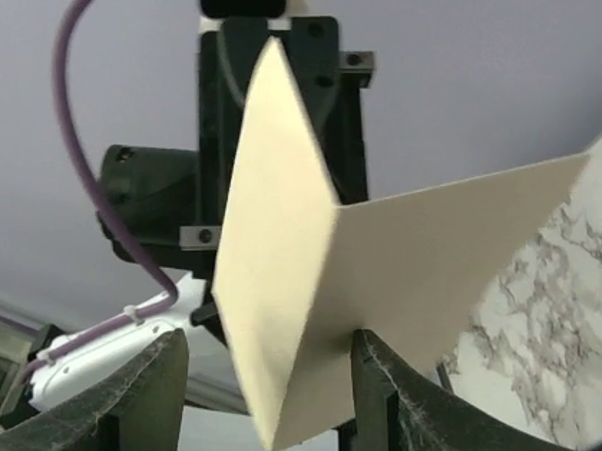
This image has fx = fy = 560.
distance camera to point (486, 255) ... 0.150 m
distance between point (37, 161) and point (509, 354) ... 0.572 m
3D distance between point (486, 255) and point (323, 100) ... 0.088 m
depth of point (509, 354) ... 0.593 m
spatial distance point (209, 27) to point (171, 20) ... 0.346 m
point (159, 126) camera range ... 0.639 m
